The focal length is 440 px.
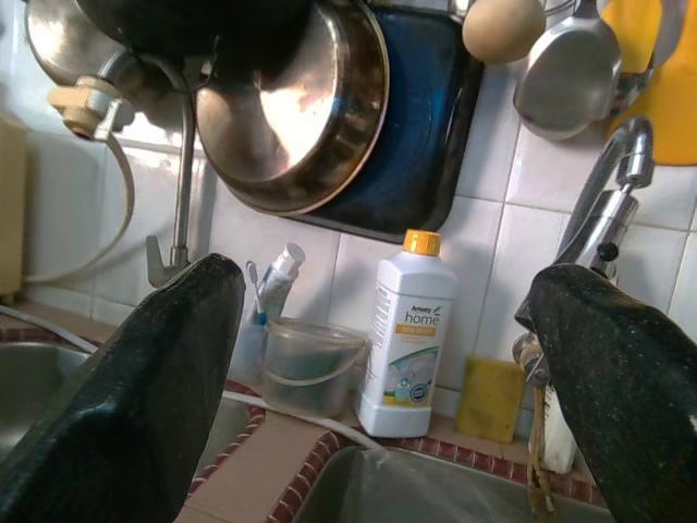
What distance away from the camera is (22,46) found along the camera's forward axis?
0.674m

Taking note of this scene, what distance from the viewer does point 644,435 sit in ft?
0.207

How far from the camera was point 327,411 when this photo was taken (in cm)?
47.2

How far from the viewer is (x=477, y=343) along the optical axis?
1.723 ft

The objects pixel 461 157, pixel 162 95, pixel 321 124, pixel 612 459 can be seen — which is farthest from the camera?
pixel 162 95

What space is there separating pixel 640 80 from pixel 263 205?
1.382ft

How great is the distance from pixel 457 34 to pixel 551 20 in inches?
3.77

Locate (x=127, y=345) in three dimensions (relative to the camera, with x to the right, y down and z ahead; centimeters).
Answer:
(-3.2, 1.3, 6.3)

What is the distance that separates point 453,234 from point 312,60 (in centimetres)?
25.2

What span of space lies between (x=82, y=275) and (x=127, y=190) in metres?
0.215

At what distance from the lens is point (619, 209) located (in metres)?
0.296

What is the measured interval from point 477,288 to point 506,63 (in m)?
0.248

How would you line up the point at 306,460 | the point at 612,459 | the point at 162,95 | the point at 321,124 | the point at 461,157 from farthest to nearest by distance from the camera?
the point at 162,95
the point at 461,157
the point at 321,124
the point at 306,460
the point at 612,459

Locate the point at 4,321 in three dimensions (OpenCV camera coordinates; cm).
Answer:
(-48.6, 9.2, 61.4)

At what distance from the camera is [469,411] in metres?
0.501

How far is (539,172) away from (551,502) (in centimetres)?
34.7

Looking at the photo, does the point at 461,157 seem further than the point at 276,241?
No

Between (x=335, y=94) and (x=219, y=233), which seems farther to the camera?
(x=219, y=233)

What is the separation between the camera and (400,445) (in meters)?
0.468

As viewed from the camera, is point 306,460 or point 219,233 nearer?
point 306,460

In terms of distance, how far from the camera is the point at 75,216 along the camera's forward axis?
0.669 meters

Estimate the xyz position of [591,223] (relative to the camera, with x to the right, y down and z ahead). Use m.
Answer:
(0.167, -0.022, 0.300)

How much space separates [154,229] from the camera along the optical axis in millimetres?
633
